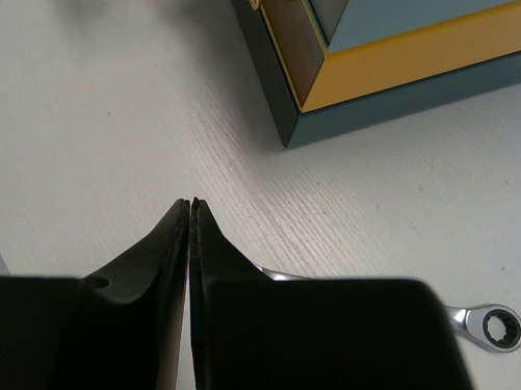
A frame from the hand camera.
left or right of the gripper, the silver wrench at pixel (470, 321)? I'd say right.
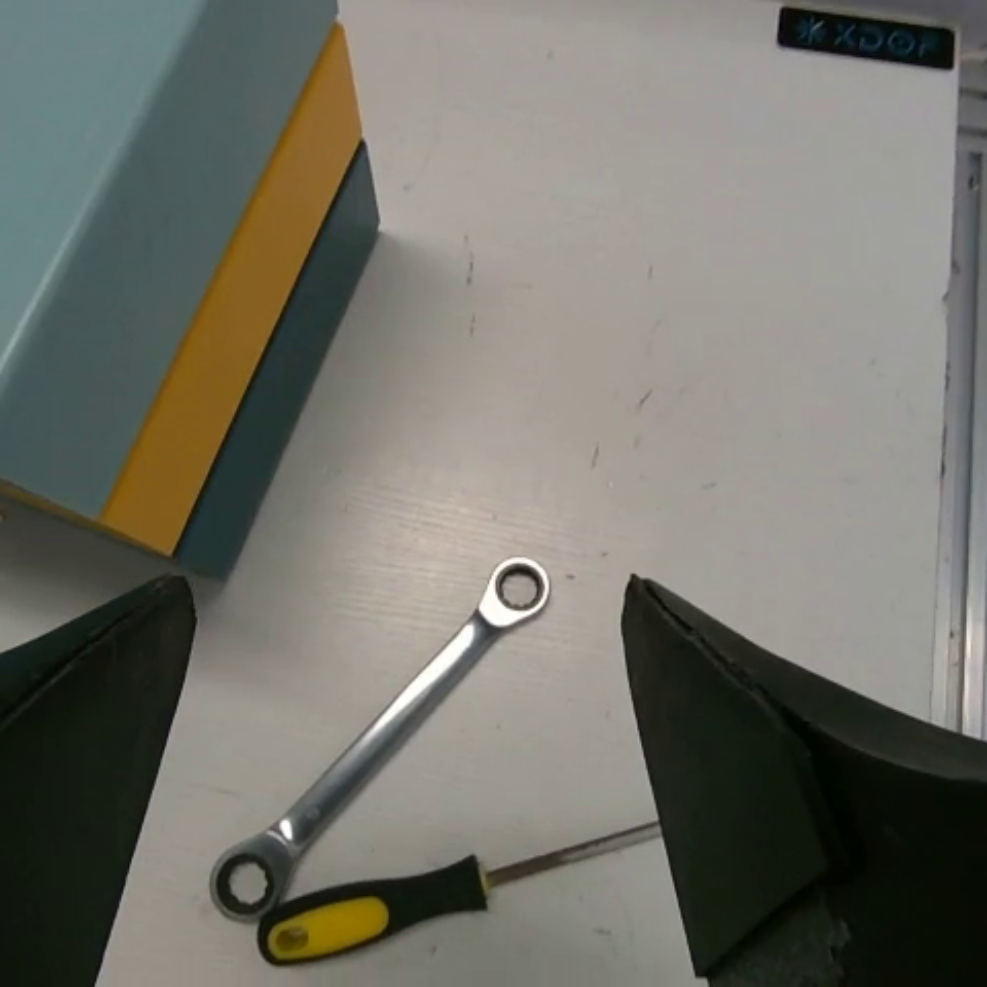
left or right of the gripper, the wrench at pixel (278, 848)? I'd say left.
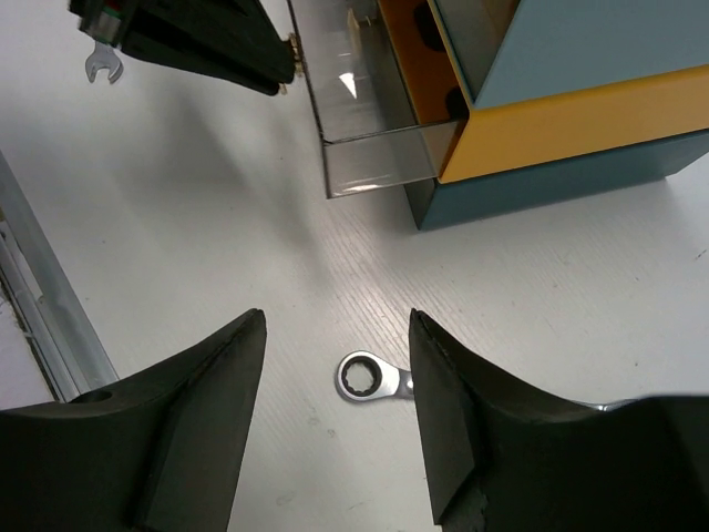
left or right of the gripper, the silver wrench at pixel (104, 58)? I'd say left.
